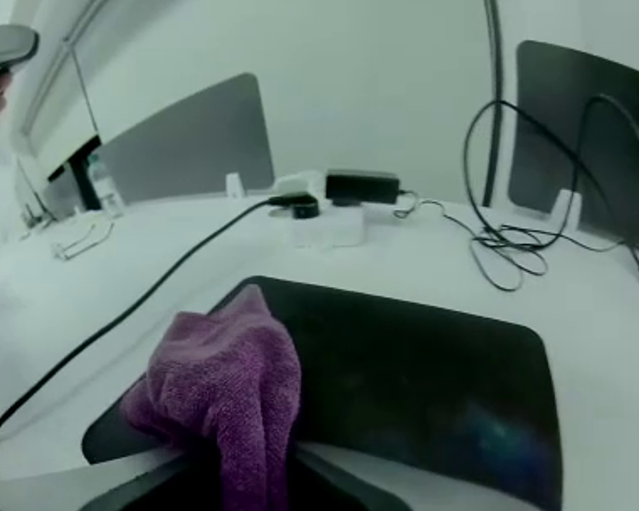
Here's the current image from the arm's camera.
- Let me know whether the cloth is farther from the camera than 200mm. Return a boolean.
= false
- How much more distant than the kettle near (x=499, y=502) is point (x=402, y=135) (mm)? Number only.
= not in view
